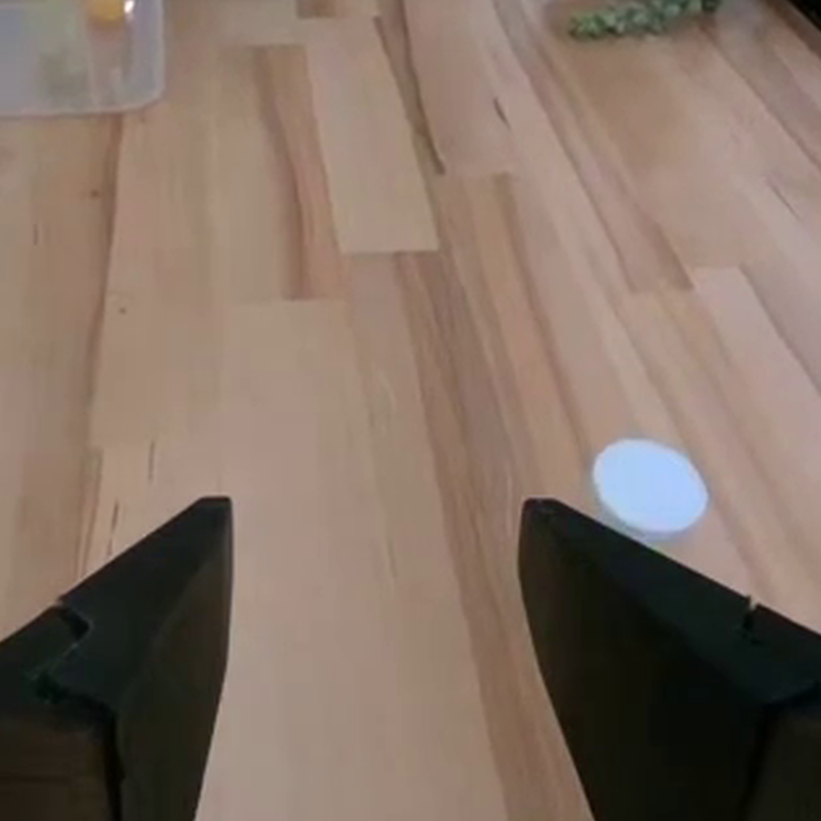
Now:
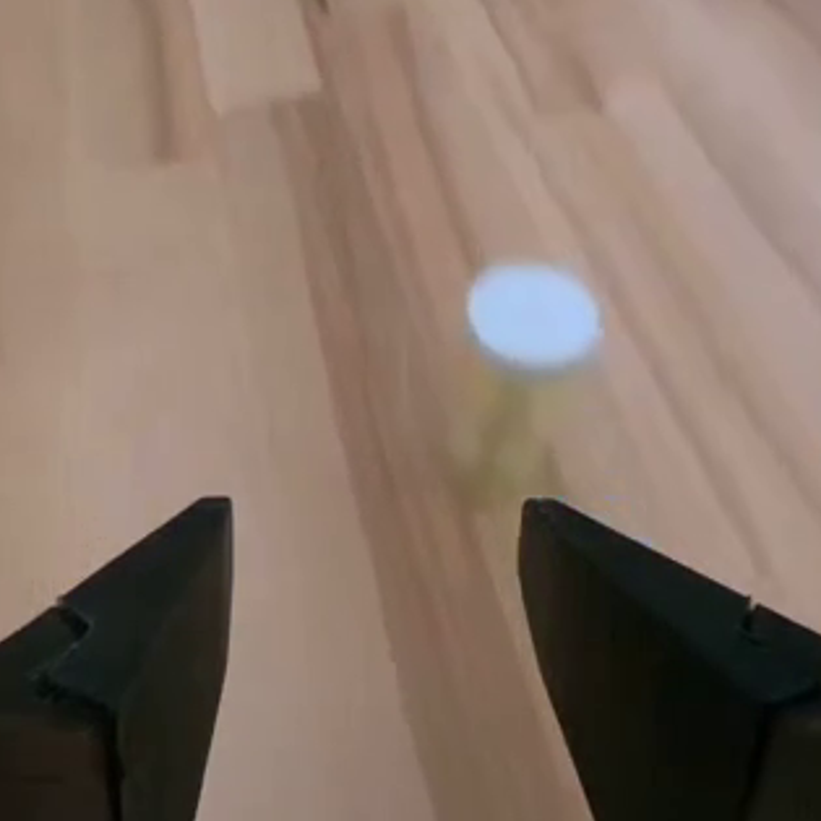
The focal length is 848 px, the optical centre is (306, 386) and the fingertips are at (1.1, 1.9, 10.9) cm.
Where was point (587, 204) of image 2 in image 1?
[673, 373]
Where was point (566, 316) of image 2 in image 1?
[677, 489]
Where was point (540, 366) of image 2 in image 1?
[655, 530]
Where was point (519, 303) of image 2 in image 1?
[635, 471]
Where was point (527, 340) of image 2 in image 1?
[644, 506]
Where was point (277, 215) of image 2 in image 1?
[398, 357]
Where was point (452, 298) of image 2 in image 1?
[552, 447]
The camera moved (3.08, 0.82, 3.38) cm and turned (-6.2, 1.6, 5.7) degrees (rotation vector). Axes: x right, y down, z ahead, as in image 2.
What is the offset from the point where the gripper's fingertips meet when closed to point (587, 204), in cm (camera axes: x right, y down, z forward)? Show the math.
Match in image 1: (673, 373)
Lens distortion: small
With the camera's turn undone = (673, 373) rotated by (6.2, -1.6, -5.7) degrees = (641, 246)
Disparity in x = 641 - 587 = 54 px
Pixels from centre = 641 - 306 = 335 px
Depth = (focal length * move right - pixels from centre * move ahead) / disparity = (848 * 3.08 - 335 * 3.38) / 54 = (2611.84 - 1132.3) / 54 = 1479.54 / 54 = 27.4 cm
Right of the camera = (x - centre x) * depth / focal length = (587 - 306) * 27.4 / 848 = 9.1 cm
Down from the camera = (y - centre y) * depth / focal length = (204 - 386) * 27.4 / 848 = -5.9 cm
Offset = (right, down, depth) - fingertips = (9.1, -5.9, 27.4) - (1.1, 1.9, 10.9) = (8.0, -7.8, 16.5) cm
Would closing now pinch that exact spot? no
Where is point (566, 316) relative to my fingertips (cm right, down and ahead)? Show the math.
Match in image 1: (677, 489)
Lens distortion: small
With the camera's turn undone = (677, 489) rotated by (6.2, -1.6, -5.7) degrees = (651, 361)
Disparity in x = 651 - 566 = 85 px
Pixels from centre = 651 - 306 = 345 px
Depth = (focal length * move right - pixels from centre * move ahead) / disparity = (848 * 3.08 - 345 * 3.38) / 85 = (2611.84 - 1166.1) / 85 = 1445.74 / 85 = 17.0 cm
Right of the camera = (x - centre x) * depth / focal length = (566 - 306) * 17.0 / 848 = 5.2 cm
Down from the camera = (y - centre y) * depth / focal length = (316 - 386) * 17.0 / 848 = -1.4 cm
Offset = (right, down, depth) - fingertips = (5.2, -1.4, 17.0) - (1.1, 1.9, 10.9) = (4.1, -3.3, 6.1) cm
Would closing now pinch that exact spot? no
